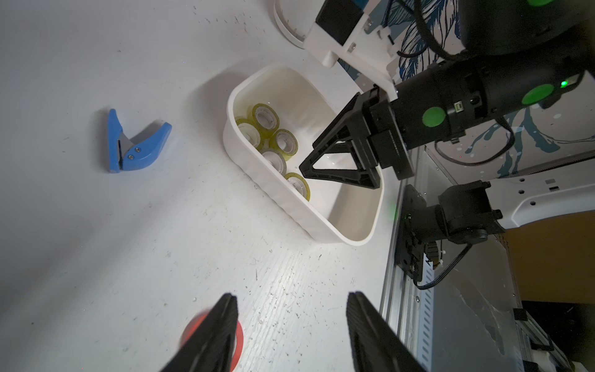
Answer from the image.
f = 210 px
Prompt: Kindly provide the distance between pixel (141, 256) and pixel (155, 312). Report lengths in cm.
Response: 4.9

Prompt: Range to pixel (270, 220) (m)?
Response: 0.280

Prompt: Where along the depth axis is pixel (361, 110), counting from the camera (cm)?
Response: 16.8

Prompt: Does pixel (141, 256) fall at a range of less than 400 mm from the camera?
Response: yes

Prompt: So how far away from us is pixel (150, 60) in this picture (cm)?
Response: 26.4

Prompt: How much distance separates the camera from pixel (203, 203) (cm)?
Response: 24.1

